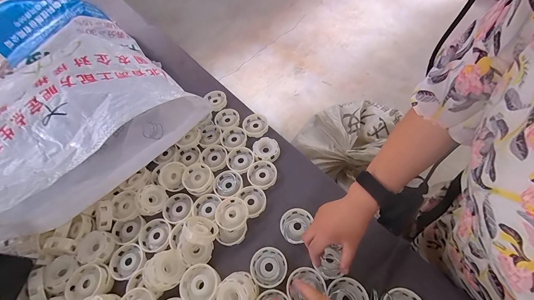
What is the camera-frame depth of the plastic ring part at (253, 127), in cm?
63.6
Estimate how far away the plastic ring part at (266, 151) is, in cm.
59.0
